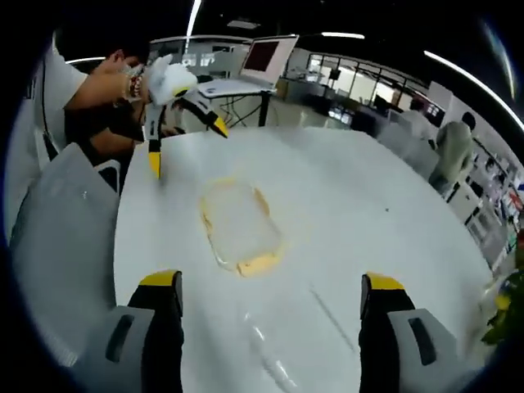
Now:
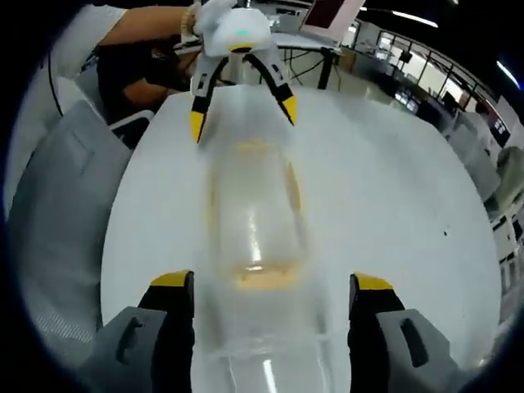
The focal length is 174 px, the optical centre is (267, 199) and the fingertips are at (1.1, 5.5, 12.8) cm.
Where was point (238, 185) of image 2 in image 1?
[222, 209]
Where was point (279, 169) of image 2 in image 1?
[250, 195]
